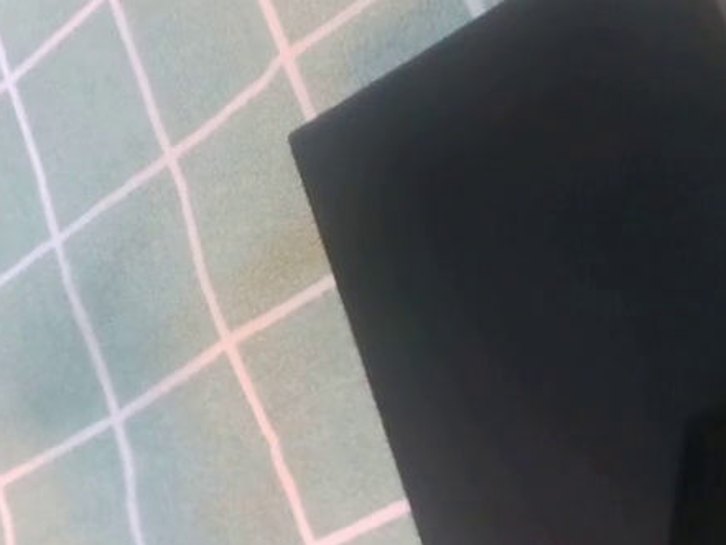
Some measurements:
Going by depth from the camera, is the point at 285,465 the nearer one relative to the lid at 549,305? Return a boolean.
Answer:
false
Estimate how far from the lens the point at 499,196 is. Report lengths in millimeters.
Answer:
147 mm
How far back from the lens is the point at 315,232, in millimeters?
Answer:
218 mm
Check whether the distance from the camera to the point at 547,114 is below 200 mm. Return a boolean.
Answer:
true
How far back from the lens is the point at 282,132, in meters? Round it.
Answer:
0.23 m
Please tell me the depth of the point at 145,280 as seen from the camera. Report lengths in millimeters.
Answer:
236 mm
